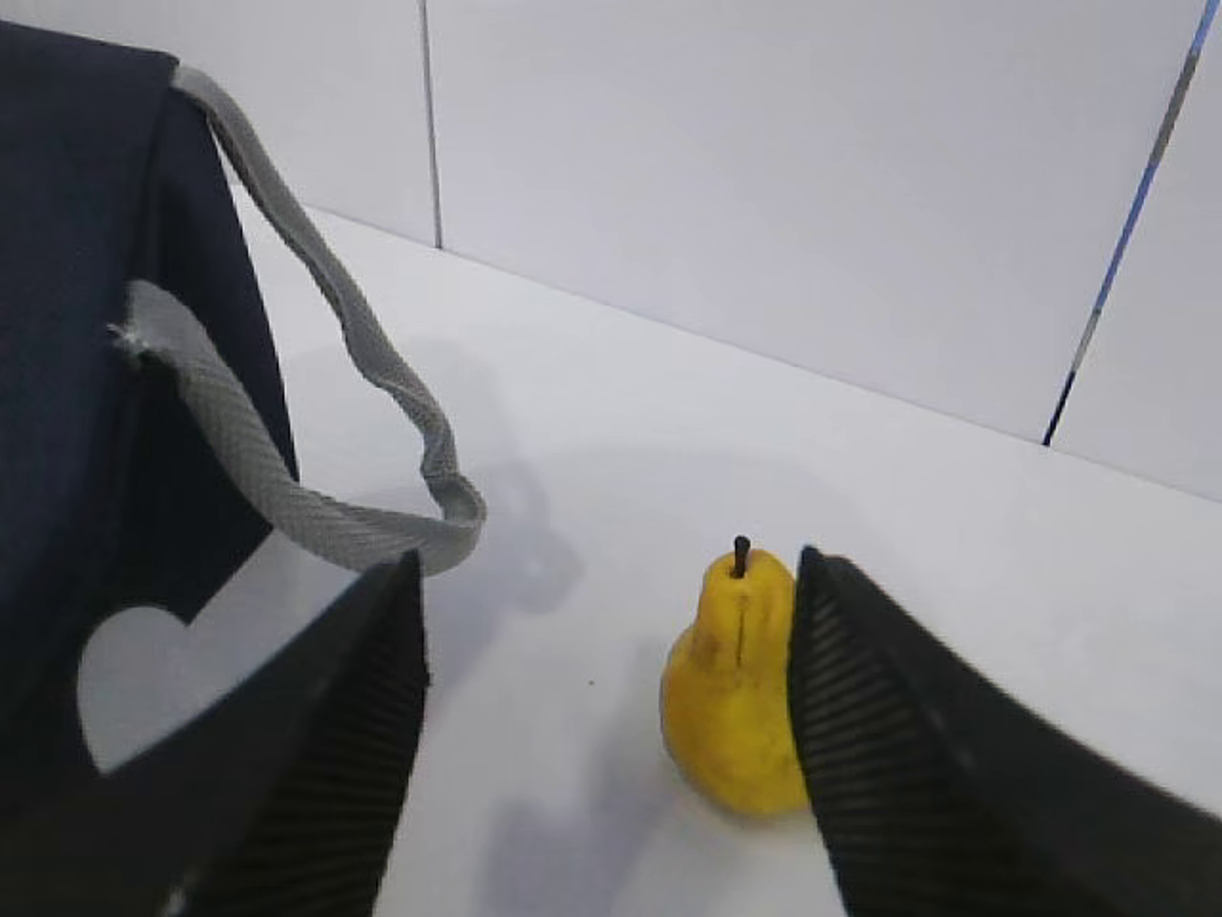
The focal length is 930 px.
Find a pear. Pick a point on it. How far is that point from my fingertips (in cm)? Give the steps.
Where the fingertips would meet: at (606, 619), depth ≈ 12.1 cm
Pear: at (736, 677), depth ≈ 27.7 cm
Forward = object depth − fingertip depth = 27.7 − 12.1 = 15.6 cm
Right of the fingertips ≈ 3.7 cm
Down from the fingertips ≈ 5.0 cm
Distance = √(forward² + right² + down²) = √(15.6² + 3.7² + 5.0²) = 16.8 cm
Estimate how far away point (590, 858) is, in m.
0.288
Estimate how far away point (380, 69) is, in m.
0.625
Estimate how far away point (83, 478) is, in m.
0.144
